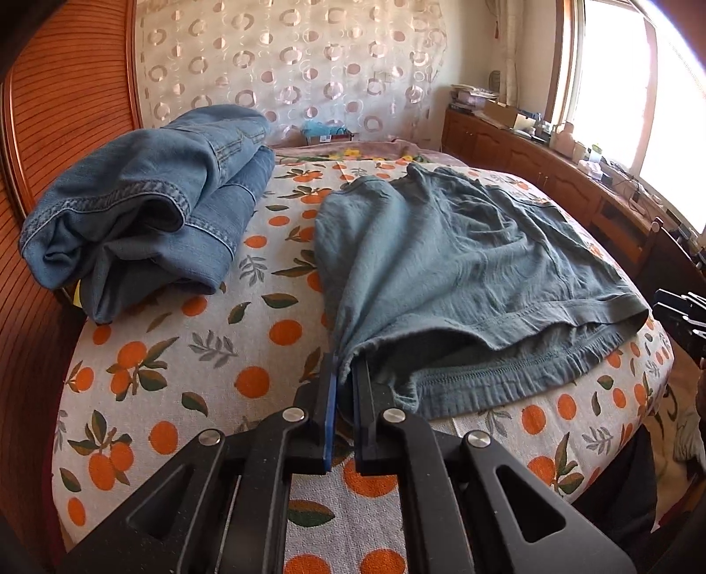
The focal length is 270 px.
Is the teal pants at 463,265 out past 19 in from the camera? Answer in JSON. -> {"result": false}
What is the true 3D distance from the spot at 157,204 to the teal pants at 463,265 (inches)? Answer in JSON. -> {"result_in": 8.1}
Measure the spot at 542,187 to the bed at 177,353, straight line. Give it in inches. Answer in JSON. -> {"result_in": 64.4}
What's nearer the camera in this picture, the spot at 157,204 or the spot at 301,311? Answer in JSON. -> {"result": "spot at 157,204"}
